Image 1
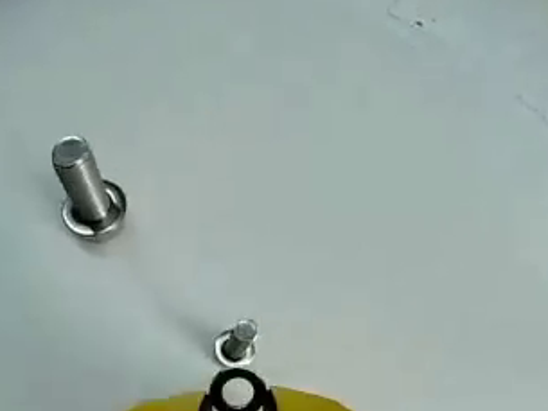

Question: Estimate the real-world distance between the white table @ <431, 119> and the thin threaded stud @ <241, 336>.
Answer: 258 mm

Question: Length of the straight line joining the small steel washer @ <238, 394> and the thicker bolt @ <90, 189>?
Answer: 125 mm

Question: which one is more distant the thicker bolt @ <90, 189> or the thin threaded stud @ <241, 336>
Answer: the thicker bolt

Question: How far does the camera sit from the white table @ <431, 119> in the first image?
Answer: 303 mm

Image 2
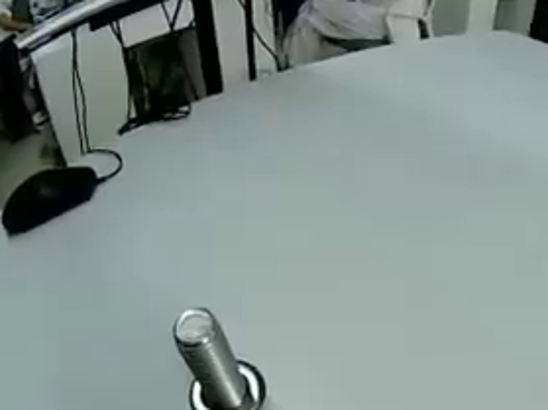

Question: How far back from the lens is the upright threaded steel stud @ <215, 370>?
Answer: 155 mm

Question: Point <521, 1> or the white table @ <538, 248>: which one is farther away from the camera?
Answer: point <521, 1>

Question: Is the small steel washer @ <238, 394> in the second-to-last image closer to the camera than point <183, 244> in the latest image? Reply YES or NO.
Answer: YES

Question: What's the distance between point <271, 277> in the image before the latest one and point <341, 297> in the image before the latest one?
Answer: 42 mm

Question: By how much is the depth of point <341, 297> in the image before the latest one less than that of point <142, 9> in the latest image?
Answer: 318 mm

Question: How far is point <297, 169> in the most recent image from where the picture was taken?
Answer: 365 mm

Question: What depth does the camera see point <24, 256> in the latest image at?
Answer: 337 mm

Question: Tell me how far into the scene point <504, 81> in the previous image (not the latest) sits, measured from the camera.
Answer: 372 mm

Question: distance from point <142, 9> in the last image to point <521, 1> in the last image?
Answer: 4017 mm

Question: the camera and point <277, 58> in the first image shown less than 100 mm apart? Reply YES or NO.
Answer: NO

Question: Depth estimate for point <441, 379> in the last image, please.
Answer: 181 mm

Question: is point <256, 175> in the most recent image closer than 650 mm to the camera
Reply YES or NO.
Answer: YES

